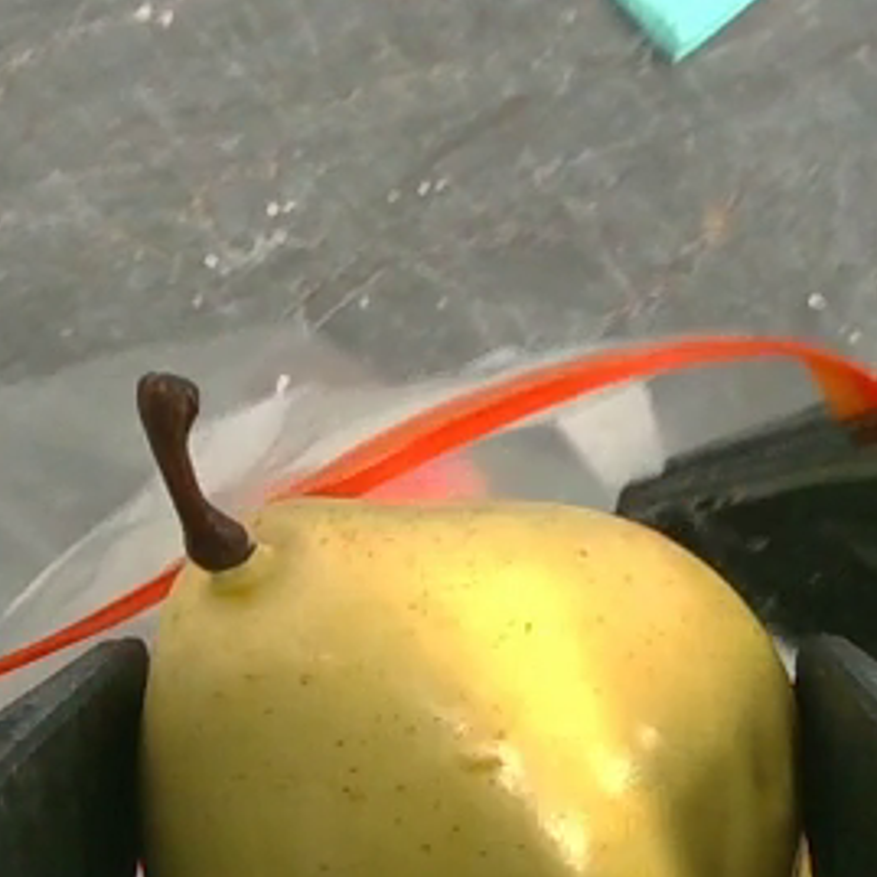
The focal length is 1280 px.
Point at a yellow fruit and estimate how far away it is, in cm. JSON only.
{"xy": [477, 872], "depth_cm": 10.7}
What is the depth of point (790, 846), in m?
0.128
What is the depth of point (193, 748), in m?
0.115
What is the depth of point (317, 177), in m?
0.439
